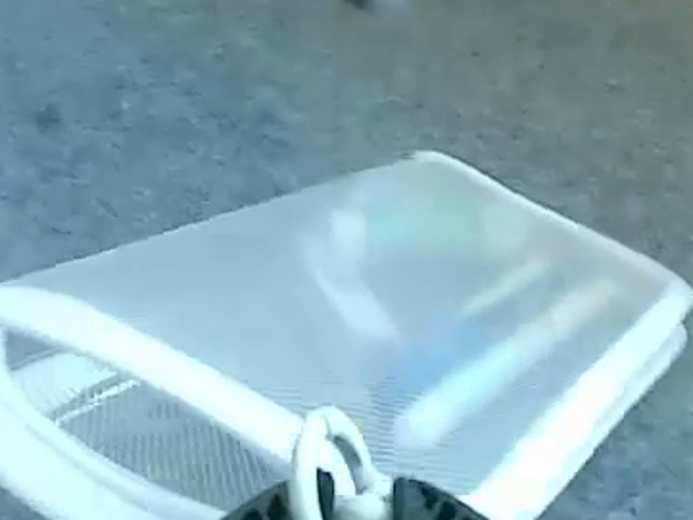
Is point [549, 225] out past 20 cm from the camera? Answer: yes
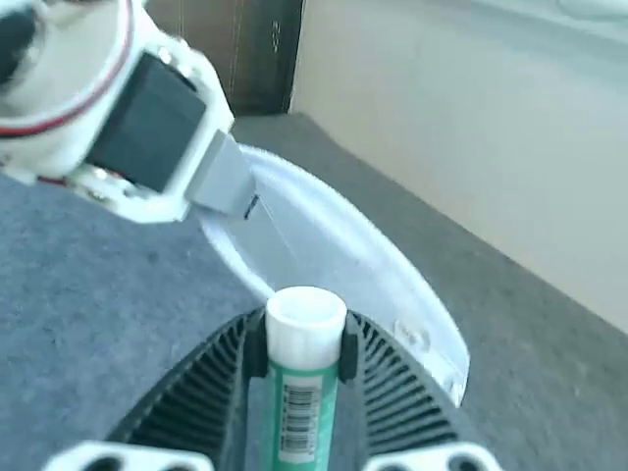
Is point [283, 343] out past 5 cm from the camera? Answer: yes
